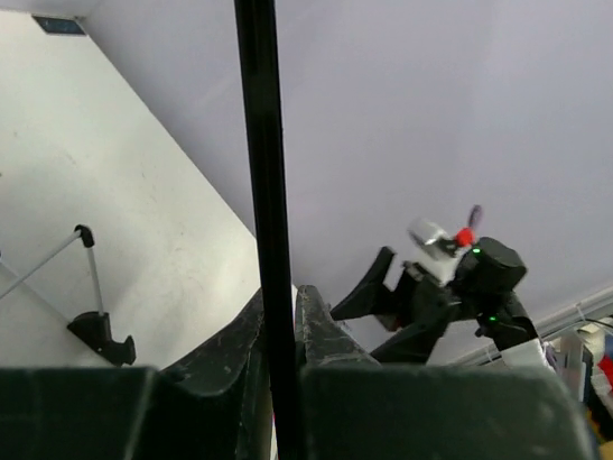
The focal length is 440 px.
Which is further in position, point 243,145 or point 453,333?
point 453,333

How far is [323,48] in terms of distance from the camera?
789 millimetres

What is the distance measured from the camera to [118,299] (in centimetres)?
51.5

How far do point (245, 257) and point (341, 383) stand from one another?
2.640ft

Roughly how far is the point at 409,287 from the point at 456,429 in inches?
21.66

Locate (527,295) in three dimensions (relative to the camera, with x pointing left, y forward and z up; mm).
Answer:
(-457, 902, -136)

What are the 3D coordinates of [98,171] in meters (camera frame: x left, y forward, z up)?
(0.289, 0.609, 0.081)

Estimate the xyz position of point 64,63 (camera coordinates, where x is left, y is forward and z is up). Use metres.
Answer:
(0.373, 0.680, 0.257)

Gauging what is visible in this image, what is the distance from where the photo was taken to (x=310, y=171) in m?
0.873

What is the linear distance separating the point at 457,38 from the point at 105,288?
67.3 cm

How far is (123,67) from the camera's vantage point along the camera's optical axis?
0.839 meters

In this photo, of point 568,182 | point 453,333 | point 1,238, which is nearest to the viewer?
point 1,238

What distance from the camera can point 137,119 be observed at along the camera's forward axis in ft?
2.530

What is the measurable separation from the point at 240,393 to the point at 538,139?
2.833 feet

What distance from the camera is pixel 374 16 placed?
2.488 feet

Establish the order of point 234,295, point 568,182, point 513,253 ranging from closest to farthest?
point 513,253 < point 234,295 < point 568,182

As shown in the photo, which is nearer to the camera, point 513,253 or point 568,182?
point 513,253

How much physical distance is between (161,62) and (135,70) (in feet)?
0.187

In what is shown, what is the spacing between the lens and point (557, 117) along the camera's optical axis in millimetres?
773

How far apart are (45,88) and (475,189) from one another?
2.404 ft

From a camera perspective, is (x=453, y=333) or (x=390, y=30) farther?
(x=453, y=333)

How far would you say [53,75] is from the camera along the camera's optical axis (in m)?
0.640

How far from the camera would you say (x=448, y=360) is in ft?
3.252
